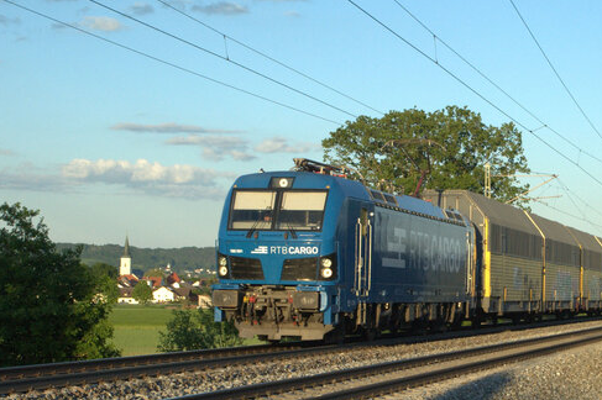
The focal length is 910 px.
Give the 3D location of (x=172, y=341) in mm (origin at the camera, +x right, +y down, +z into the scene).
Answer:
(-4022, 4540, 29698)

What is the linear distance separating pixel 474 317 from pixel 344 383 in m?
18.9

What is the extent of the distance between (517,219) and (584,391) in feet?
61.2

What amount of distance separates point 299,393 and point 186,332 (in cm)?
1639

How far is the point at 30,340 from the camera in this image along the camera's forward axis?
21211 mm

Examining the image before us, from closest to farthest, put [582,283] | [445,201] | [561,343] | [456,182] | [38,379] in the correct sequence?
[38,379] → [561,343] → [445,201] → [582,283] → [456,182]

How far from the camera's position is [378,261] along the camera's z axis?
72.2ft

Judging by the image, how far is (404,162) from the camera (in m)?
60.2

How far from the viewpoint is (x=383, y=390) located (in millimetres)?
13975

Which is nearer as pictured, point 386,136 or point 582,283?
point 582,283

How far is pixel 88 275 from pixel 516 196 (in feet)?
143

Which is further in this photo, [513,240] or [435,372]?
[513,240]

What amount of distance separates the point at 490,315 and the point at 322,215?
54.7ft

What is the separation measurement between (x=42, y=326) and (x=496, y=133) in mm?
45644

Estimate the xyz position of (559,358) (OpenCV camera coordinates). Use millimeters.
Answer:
(5977, 3679, 20415)

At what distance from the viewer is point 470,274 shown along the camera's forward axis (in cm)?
2990

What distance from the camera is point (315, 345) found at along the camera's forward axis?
2293cm

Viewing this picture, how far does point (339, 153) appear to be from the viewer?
202ft

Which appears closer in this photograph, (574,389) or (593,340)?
(574,389)

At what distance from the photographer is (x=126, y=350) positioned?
37.8 metres

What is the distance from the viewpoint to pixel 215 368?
16.2 meters

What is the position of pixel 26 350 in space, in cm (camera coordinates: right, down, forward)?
(-599, 336, 2109)

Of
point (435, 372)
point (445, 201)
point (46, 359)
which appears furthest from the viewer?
point (445, 201)
